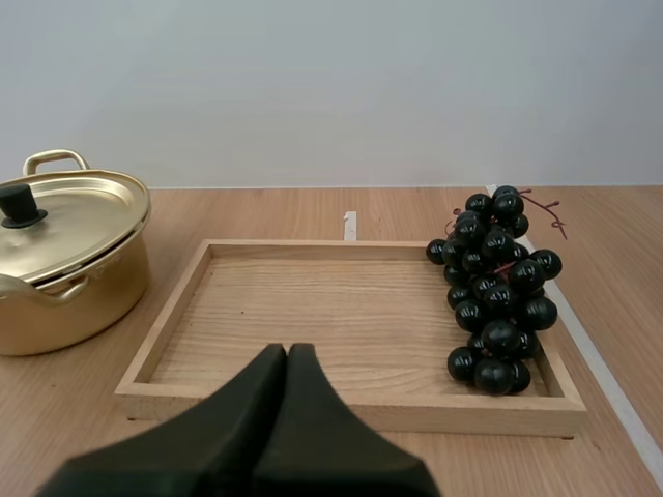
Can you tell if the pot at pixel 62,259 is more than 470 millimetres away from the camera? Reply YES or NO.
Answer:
NO
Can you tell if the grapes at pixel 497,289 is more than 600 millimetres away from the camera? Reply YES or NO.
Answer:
NO
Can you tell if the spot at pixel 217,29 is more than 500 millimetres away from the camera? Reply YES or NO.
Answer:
NO
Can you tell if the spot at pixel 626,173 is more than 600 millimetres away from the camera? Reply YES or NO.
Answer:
NO
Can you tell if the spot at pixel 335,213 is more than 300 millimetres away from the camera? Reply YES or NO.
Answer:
YES
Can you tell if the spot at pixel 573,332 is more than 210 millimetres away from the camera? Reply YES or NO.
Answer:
YES
